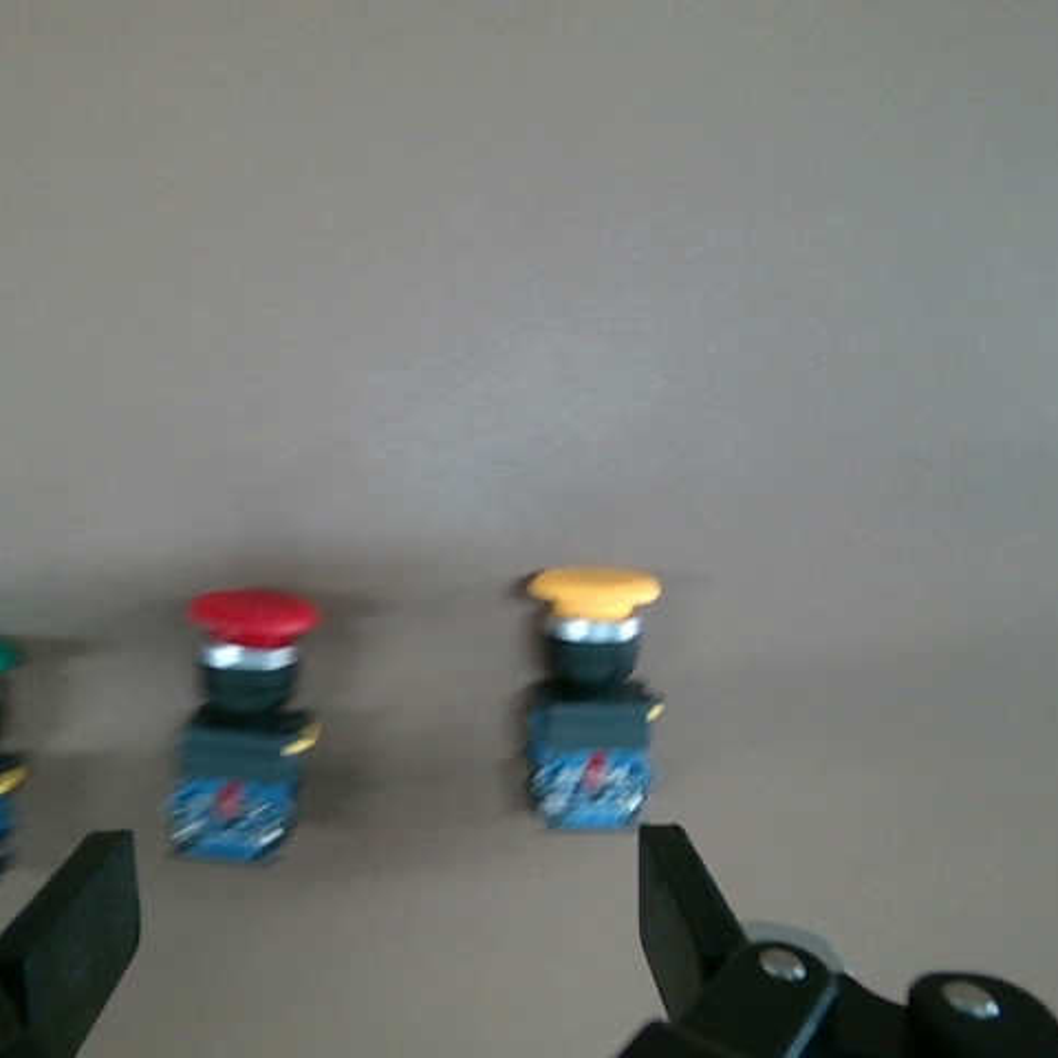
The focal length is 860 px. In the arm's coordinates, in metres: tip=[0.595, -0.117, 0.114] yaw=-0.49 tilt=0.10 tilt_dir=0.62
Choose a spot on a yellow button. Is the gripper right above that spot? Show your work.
Yellow button: pixel (596, 695)
Going straight down, the gripper lands at: (391, 704)
Offset right in the image ≈ 0.064 m
Offset up in the image ≈ 0.006 m
Image right, in the arm's axes = (cos(yaw), sin(yaw)) = (cos(-0.49), sin(-0.49)) = (0.882, -0.471)
Image up, in the arm's axes = (-sin(yaw), cos(yaw)) = (0.471, 0.882)
Move = offset right × image right + offset up × image up = 0.064 × (0.882, -0.471) + 0.006 × (0.471, 0.882) = (0.059, -0.025) m
Target = tip + move = (0.595, -0.117) + (0.059, -0.025) = (0.654, -0.142) m
Length of the move = √(0.059² + (-0.025)²) = 0.064 m
Lined up (within 0.02 m)? 0.064 ≥ 0.02, so no
